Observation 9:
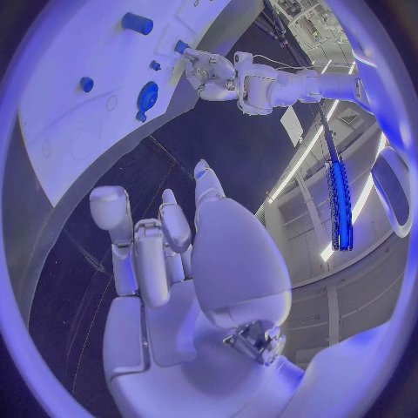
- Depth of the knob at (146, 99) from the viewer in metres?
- 0.193 m
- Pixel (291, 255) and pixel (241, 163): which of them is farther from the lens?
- pixel (291, 255)
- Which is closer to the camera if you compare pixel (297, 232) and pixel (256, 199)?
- pixel (256, 199)
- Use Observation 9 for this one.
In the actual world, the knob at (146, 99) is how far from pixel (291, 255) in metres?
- 3.152 m
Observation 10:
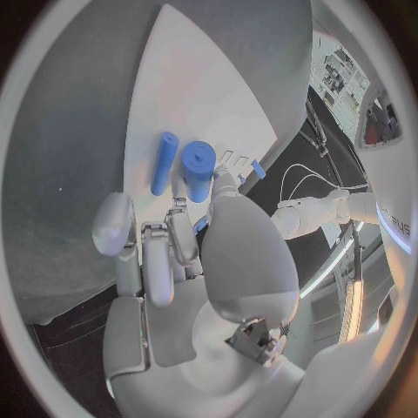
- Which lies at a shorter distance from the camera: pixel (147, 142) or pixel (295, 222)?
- pixel (147, 142)
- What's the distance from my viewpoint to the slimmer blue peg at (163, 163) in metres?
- 0.085 m
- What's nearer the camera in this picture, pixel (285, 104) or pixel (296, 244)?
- pixel (285, 104)
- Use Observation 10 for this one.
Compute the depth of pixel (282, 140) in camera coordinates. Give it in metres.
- 0.373 m
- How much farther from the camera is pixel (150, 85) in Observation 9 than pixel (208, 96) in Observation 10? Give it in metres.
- 0.102 m
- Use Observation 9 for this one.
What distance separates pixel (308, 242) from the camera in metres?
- 1.957 m
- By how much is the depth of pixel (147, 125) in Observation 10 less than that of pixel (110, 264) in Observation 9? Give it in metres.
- 0.470 m
